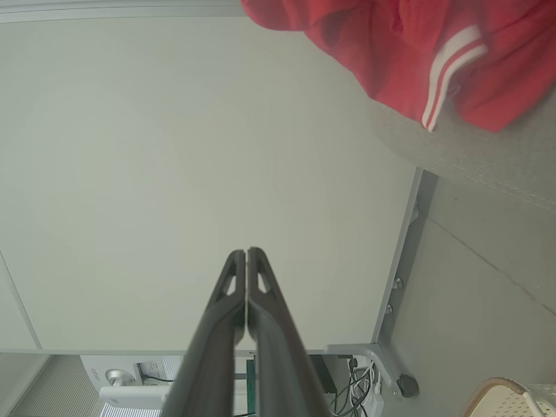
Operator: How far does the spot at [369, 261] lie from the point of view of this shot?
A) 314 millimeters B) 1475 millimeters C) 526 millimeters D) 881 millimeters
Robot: D
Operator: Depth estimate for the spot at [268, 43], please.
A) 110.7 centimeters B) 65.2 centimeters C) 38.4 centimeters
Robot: B
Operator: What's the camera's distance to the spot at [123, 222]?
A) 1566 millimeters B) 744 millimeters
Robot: B
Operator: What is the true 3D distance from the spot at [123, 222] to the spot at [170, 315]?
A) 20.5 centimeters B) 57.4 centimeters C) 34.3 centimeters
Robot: C
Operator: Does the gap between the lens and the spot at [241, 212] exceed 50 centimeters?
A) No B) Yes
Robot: B
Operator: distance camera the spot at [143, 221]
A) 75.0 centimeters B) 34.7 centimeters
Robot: A
